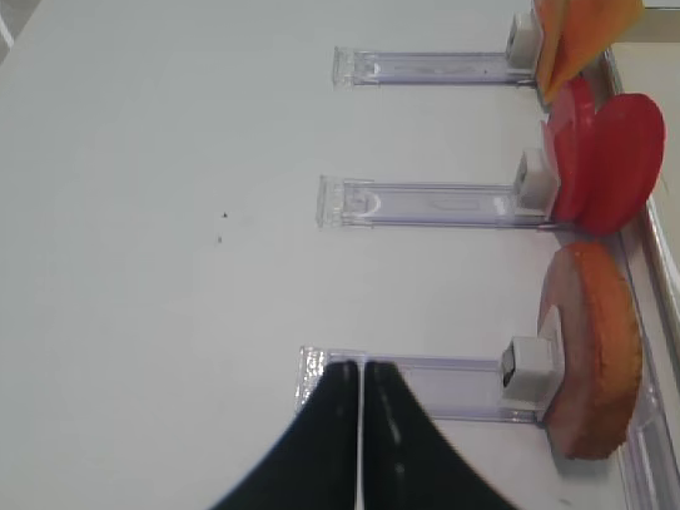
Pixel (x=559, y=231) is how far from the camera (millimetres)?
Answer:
Roughly 372 millimetres.
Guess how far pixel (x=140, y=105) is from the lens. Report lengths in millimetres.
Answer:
Pixel (x=140, y=105) sits about 437 millimetres away.
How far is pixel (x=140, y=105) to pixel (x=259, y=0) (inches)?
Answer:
Around 5.7 inches.
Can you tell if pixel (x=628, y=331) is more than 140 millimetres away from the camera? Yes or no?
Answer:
Yes
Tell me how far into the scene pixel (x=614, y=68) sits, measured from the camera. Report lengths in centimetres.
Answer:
Roughly 42.8 centimetres.
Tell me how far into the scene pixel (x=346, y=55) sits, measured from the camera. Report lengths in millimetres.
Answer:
Pixel (x=346, y=55) sits about 464 millimetres away.
